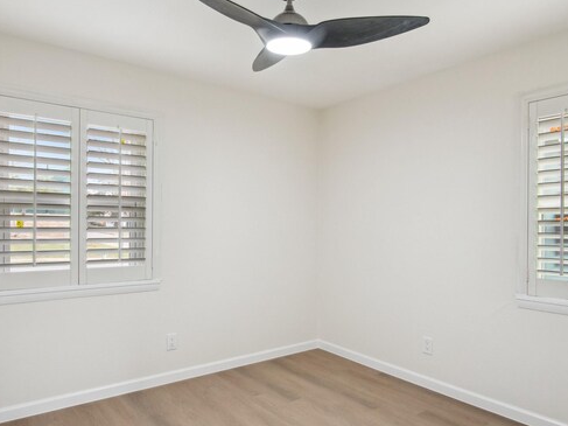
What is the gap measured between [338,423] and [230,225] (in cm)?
187

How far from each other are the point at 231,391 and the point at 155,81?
2.52 m

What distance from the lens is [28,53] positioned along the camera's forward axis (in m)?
2.91

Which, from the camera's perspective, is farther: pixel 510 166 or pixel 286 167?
pixel 286 167

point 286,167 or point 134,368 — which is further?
point 286,167

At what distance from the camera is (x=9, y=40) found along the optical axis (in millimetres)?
2848

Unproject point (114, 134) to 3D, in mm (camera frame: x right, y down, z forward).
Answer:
(-1251, -576, 3202)

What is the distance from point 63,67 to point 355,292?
3.02 m

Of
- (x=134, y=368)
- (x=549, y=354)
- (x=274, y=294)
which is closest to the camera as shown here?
(x=549, y=354)

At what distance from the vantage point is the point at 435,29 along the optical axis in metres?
2.67

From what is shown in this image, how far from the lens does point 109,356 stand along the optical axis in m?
3.18

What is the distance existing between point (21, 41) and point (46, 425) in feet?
8.24

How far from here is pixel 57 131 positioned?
117 inches

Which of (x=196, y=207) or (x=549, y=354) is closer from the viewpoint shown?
(x=549, y=354)

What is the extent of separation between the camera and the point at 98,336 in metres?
3.14

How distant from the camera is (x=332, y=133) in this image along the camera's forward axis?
14.4ft

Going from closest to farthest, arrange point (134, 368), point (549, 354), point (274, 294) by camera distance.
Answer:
point (549, 354)
point (134, 368)
point (274, 294)

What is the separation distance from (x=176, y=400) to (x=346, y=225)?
2.16 metres

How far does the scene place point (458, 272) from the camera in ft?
10.5

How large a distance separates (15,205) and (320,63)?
2321 millimetres

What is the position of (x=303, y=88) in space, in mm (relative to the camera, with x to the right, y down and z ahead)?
(176, -1098, 3817)

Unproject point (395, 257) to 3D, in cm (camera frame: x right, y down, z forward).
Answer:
(97, 39, 369)

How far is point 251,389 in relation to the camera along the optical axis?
3354 millimetres
